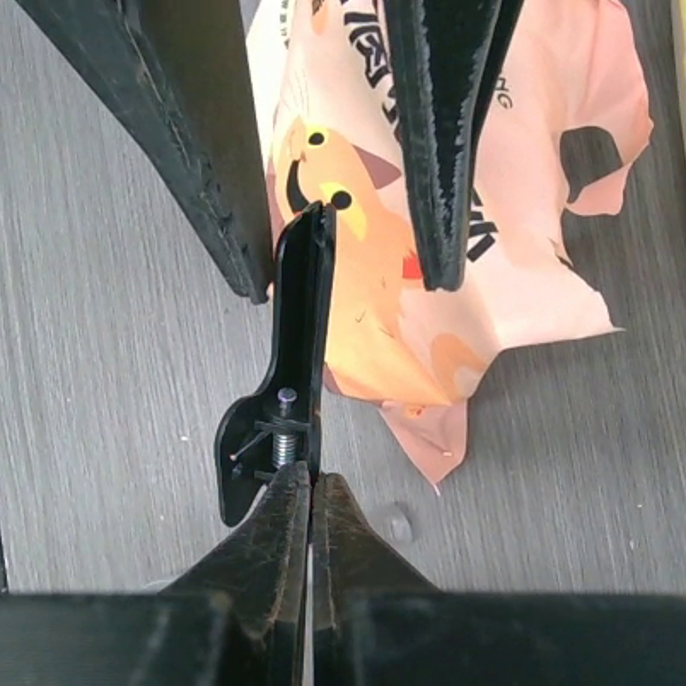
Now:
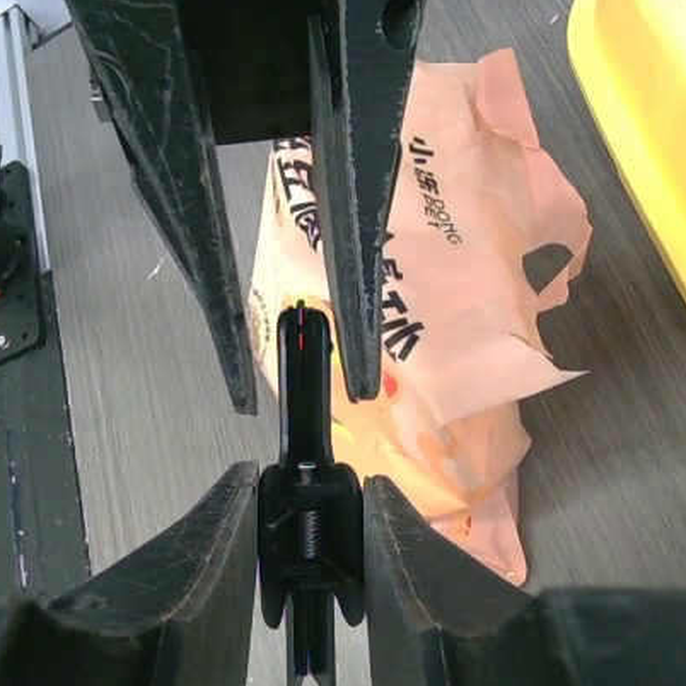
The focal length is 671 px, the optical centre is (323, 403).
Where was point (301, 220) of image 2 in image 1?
[360, 38]
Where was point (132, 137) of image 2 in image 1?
moved
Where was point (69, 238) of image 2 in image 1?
out of view
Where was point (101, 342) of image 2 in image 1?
[0, 97]
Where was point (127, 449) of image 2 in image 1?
[30, 244]
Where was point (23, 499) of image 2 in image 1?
out of view
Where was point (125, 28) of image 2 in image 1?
moved
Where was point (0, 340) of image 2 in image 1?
out of view
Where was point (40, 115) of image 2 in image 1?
out of view
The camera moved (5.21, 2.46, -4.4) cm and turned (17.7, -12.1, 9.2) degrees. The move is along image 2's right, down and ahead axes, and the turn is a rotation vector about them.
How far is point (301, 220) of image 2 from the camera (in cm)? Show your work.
Same point in image 1: (360, 38)
Lens distortion: small
Without the rotation = (360, 38) rotated by (-17.7, 12.1, -9.2) degrees = (455, 257)
Shift in x = 455 − 301 = 154 px
Pixels from centre = 455 − 323 = 132 px
Depth = (focal length × move right − pixels from centre × move ahead) / shift = (671 × 5.21 − 132 × (-4.4)) / 154 = (3495.91 − (-580.8)) / 154 = 4076.71 / 154 = 26.5 cm
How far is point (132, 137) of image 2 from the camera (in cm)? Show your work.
Same point in image 1: it moved, so can't triangulate
Estimated depth ≈ 12.8 cm
